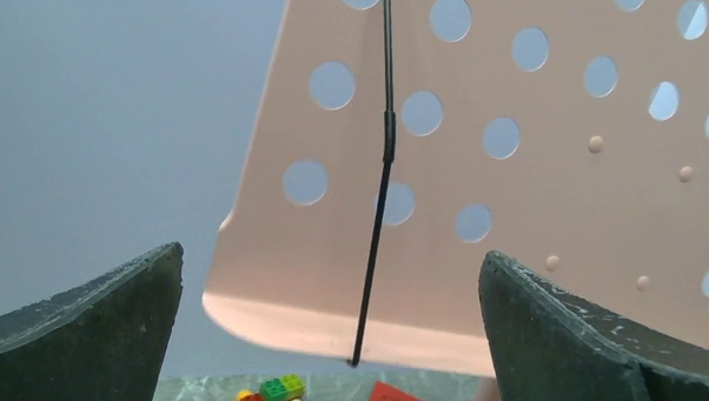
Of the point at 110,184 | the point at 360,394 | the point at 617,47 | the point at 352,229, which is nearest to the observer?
the point at 352,229

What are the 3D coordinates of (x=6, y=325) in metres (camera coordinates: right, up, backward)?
(-0.060, -0.022, -0.087)

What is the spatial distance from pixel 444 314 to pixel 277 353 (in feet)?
2.173

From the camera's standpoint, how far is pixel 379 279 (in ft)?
0.808

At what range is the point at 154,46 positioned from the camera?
62.3 cm

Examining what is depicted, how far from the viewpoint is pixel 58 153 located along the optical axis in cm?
62.9

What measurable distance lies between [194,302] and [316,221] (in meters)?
0.612

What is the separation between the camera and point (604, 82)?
258mm

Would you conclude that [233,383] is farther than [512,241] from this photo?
Yes

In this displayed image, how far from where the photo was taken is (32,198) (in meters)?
0.638

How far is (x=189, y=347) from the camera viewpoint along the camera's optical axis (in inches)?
31.48

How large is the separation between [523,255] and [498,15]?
0.121 m

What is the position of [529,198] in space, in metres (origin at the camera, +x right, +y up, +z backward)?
(0.089, 0.001, -0.260)

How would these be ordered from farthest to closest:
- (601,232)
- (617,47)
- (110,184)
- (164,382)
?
(164,382) → (110,184) → (601,232) → (617,47)

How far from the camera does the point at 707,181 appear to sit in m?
0.289

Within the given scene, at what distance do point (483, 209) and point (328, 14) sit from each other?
120mm

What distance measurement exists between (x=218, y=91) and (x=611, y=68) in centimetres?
52.3

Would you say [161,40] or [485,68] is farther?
[161,40]

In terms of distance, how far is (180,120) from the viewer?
0.667 metres

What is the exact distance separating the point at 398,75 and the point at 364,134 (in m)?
0.030

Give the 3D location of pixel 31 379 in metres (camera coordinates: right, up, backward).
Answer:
(-0.051, -0.028, -0.079)

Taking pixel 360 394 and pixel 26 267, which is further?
pixel 360 394

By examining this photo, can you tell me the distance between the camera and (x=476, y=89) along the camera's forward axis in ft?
0.783
